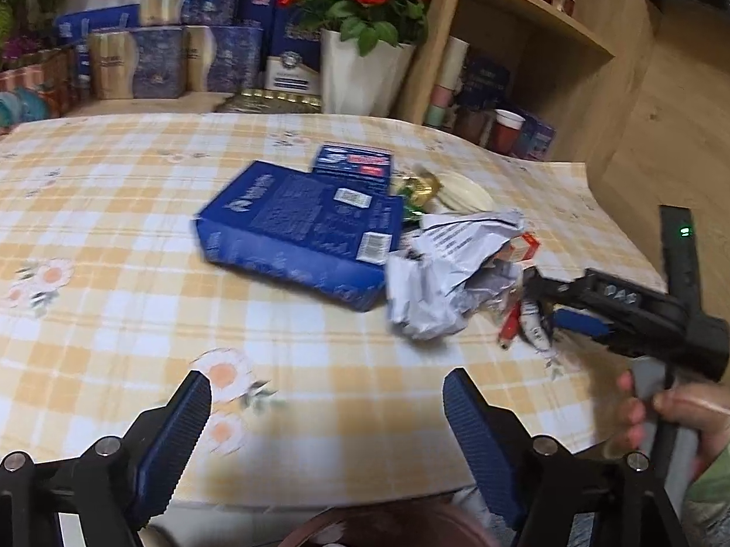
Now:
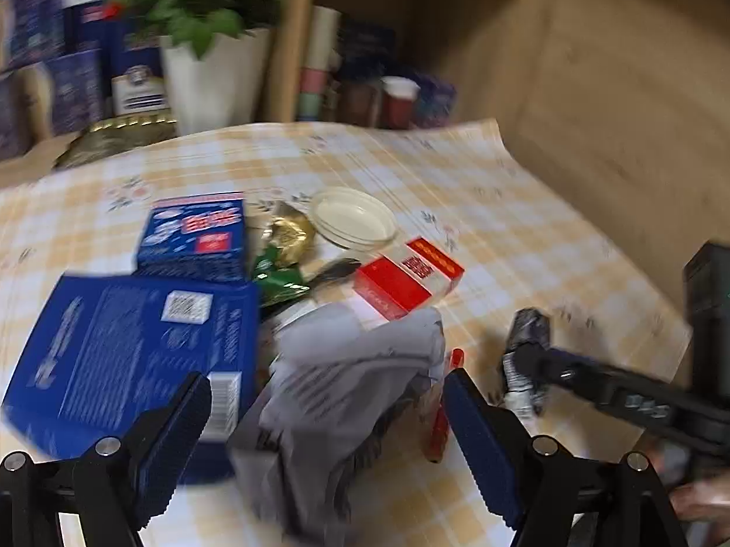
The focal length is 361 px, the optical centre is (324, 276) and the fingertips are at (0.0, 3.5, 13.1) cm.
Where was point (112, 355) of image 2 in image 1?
[298, 207]
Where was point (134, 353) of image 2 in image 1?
[314, 210]
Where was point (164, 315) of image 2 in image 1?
[336, 197]
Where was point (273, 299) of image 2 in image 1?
[406, 218]
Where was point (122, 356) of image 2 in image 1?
[306, 209]
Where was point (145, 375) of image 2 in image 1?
[322, 222]
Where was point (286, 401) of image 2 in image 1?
[426, 241]
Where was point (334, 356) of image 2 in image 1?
[461, 218]
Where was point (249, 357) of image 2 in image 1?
[396, 230]
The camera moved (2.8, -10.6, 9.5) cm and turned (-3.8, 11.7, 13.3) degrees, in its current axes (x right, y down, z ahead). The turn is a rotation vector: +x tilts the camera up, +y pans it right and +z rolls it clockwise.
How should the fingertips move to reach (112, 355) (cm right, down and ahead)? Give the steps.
In image 1: (298, 207)
Lens distortion: too large to triangulate
Depth ~ 17.6 cm
Right of the camera ~ -12.1 cm
Down from the camera ~ 4.5 cm
From the fingertips = (right, down, depth) - fingertips = (-12.1, 4.5, 17.6) - (0.0, 3.5, 13.1) = (-12.1, 1.0, 4.5) cm
Would closing now pinch that exact spot? no
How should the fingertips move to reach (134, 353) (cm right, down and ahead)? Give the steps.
In image 1: (314, 210)
Lens distortion: too large to triangulate
Depth ~ 18.1 cm
Right of the camera ~ -10.8 cm
Down from the camera ~ 4.3 cm
From the fingertips = (right, down, depth) - fingertips = (-10.8, 4.3, 18.1) - (0.0, 3.5, 13.1) = (-10.8, 0.8, 5.0) cm
Would closing now pinch that exact spot? no
